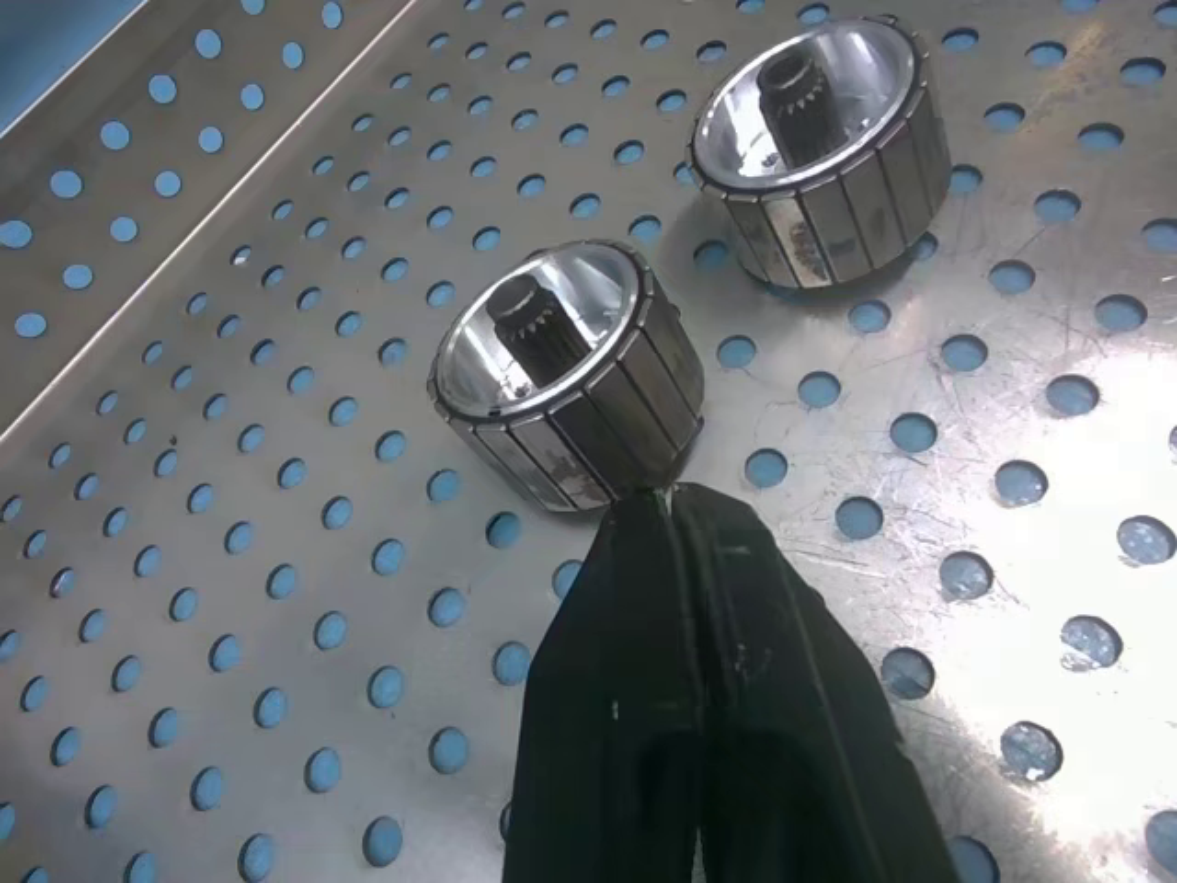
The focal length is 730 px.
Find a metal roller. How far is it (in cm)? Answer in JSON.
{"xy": [554, 422], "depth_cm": 10.0}
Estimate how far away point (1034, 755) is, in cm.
8.4
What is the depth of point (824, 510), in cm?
10.6
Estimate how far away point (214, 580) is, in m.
0.136
